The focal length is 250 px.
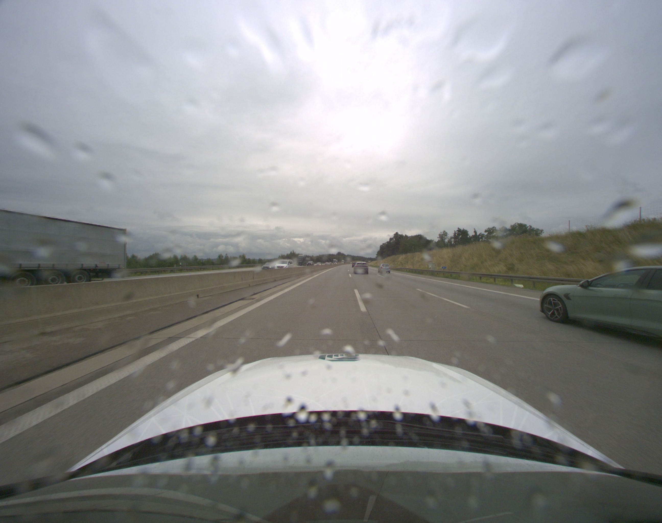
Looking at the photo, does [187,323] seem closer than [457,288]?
Yes

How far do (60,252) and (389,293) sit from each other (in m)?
18.2

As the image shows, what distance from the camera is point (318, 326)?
588cm

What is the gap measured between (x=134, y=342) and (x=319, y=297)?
21.3 feet

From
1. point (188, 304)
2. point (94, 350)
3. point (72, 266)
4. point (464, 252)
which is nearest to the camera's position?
point (94, 350)

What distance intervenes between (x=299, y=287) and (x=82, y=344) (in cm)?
1047

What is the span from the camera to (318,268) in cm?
4404

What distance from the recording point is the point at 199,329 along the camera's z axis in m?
5.66

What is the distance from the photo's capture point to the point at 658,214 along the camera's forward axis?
1555 centimetres

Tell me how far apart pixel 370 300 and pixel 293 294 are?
3.68 m

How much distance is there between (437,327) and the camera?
568 cm

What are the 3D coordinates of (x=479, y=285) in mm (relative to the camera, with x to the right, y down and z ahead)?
(9517, 1690, 16398)

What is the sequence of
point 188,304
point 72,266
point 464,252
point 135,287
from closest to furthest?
point 135,287
point 188,304
point 72,266
point 464,252

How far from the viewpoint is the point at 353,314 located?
7078mm

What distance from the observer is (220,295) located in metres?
11.4

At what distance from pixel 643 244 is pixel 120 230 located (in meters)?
33.5

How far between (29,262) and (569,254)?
1323 inches

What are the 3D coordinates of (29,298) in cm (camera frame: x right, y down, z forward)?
(-607, 76, 491)

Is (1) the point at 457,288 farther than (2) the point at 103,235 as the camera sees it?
No

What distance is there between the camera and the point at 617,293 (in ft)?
16.1

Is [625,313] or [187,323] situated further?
[187,323]

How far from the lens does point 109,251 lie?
54.9 feet

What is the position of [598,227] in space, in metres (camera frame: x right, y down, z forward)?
(20.30, -2.49, 19.16)
